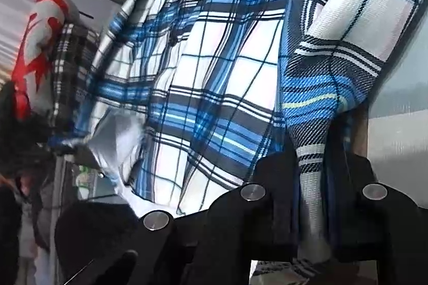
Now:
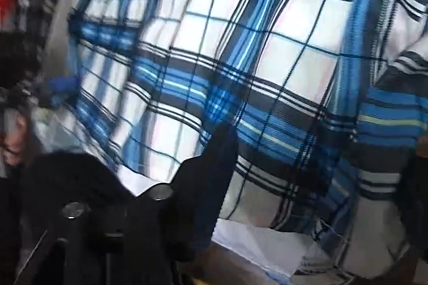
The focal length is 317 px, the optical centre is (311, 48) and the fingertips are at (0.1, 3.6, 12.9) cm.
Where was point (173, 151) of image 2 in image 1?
[174, 175]
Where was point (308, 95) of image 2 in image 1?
[264, 104]
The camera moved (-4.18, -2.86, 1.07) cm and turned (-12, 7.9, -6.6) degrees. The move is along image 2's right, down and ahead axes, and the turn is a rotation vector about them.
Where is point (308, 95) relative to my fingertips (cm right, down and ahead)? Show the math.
In image 1: (264, 104)
Lens distortion: small
Without the rotation = (264, 104) rotated by (12, -7.9, 6.6) degrees = (217, 29)
Shift in x = 217 - 308 = -91 px
Pixels from centre = 217 - 311 = -94 px
Depth = (focal length * move right - pixels from centre * move ahead) / shift = (317 * (-4.18) - (-94) * 1.07) / (-91) = (-1325.06 - (-100.58)) / (-91) = -1224.48 / (-91) = 13.5 cm
Right of the camera = (x - centre x) * depth / focal length = (308 - 311) * 13.5 / 317 = -0.1 cm
Down from the camera = (y - centre y) * depth / focal length = (95 - 48) * 13.5 / 317 = 2.0 cm
From the fingertips = (right, down, depth) - fingertips = (-0.1, 2.0, 13.5) - (0.1, 3.6, 12.9) = (-0.2, -1.6, 0.6) cm
Would closing now pinch that exact spot? maybe
